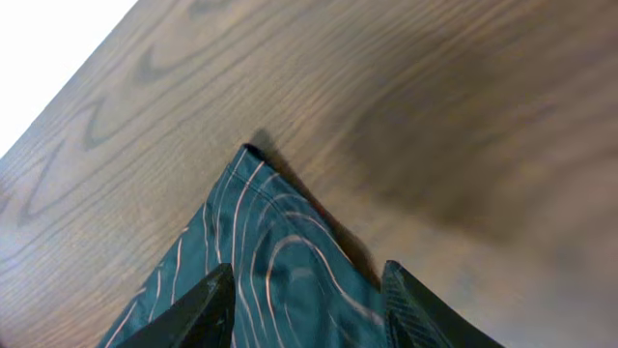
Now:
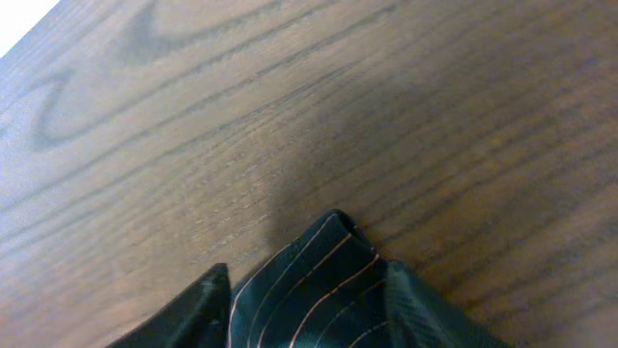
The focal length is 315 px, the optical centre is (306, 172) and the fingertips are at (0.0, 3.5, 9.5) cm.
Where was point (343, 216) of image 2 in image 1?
[253, 150]
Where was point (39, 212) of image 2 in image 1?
[93, 186]
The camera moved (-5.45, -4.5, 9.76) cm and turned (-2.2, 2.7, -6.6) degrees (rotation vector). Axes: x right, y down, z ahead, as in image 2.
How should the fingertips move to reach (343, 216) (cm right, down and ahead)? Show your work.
Same point in image 1: (253, 150)
Lens distortion: small
Without the rotation = (253, 150) rotated by (2.2, -2.7, 6.6) degrees = (241, 131)
Parallax in x = 241 − 343 = -102 px
Pixels from centre = 241 − 306 = -65 px
Depth = (focal length × move right − pixels from centre × move ahead) / parallax = (315 × (-5.45) − (-65) × 9.76) / (-102) = (-1716.75 − (-634.4)) / (-102) = -1082.35 / (-102) = 10.6 cm
Right of the camera = (x − centre x) × depth / focal length = (343 − 306) × 10.6 / 315 = 1.2 cm
Down from the camera = (y − centre y) × depth / focal length = (216 − 172) × 10.6 / 315 = 1.5 cm
Offset = (right, down, depth) − fingertips = (1.2, 1.5, 10.6) − (0.0, 3.5, 9.5) = (1.2, -2.0, 1.1) cm
Between the fingers? no
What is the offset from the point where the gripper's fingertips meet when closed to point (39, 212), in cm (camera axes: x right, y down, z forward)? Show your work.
Same point in image 1: (93, 186)
Lens distortion: small
Without the rotation = (93, 186) rotated by (2.2, -2.7, 6.6) degrees = (71, 148)
Parallax in y = 148 − 212 = -64 px
Pixels from centre = 148 − 172 = -24 px
Depth = (focal length × move down − pixels from centre × move ahead) / parallax = (315 × (-4.5) − (-24) × 9.76) / (-64) = (-1417.5 − (-234.24)) / (-64) = -1183.26 / (-64) = 18.5 cm
Right of the camera ≈ -15.9 cm
Down from the camera ≈ 2.4 cm
Offset = (right, down, depth) − fingertips = (-15.9, 2.4, 18.5) − (0.0, 3.5, 9.5) = (-15.9, -1.1, 9.0) cm
Between the fingers? no
